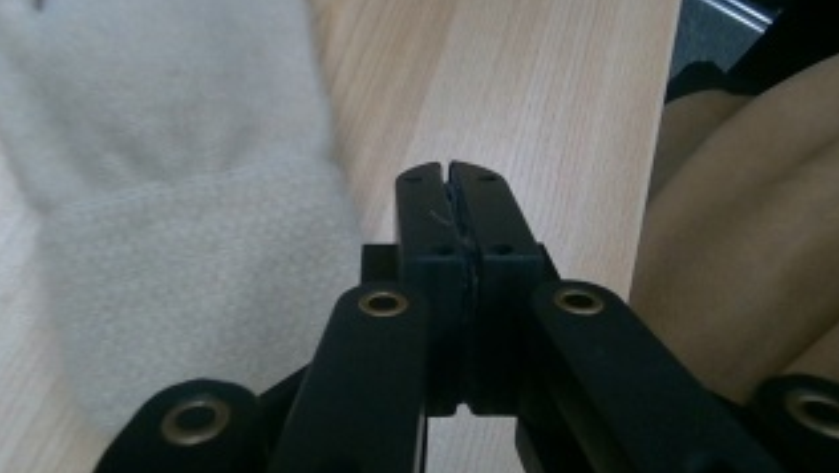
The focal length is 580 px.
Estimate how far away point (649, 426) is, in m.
0.06
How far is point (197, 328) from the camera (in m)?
0.14
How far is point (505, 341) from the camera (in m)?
0.09
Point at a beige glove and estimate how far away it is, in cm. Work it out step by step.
Position in the image: (139, 17)
Endpoints: (15, 169), (326, 96)
Size in the image = sqrt((326 - 15)**2 + (169 - 96)**2) = 319 px
Real size ~ 8.1 cm
Distance = focal length * real size / size in the image = 580 * 8.1 / 319 = 14.7 cm
